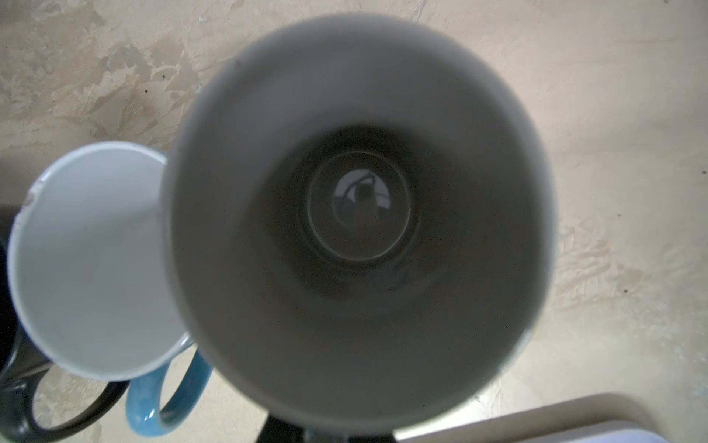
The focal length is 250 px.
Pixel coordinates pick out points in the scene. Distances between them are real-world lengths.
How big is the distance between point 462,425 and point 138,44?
37.7 centimetres

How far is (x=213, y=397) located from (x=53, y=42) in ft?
1.01

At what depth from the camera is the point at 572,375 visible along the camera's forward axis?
17.5 centimetres

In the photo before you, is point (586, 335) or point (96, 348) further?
point (586, 335)

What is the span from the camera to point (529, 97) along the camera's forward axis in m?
0.18

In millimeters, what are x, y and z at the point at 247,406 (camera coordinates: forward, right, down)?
(192, -71, 139)

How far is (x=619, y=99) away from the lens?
0.584 feet

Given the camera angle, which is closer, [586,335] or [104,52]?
[586,335]

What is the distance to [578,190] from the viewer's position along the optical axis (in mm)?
178

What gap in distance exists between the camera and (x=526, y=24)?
18.4 centimetres

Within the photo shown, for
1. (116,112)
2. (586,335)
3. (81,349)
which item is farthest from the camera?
(116,112)

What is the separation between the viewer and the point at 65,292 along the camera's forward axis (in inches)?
4.11

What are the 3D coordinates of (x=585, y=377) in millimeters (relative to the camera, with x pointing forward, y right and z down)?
(175, 173, 108)

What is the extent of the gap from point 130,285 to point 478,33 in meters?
0.27

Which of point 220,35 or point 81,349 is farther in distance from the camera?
point 220,35

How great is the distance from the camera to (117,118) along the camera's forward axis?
205 millimetres

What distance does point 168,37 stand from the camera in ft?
0.67

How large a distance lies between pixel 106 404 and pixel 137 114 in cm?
19.7

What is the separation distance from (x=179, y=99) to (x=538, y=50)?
27.9cm

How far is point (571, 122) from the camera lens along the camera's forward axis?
0.18 m

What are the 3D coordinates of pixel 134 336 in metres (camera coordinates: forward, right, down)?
(0.102, -0.084, 0.047)

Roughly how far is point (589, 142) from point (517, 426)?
19.7 centimetres

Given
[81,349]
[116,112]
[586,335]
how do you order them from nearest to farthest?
1. [81,349]
2. [586,335]
3. [116,112]
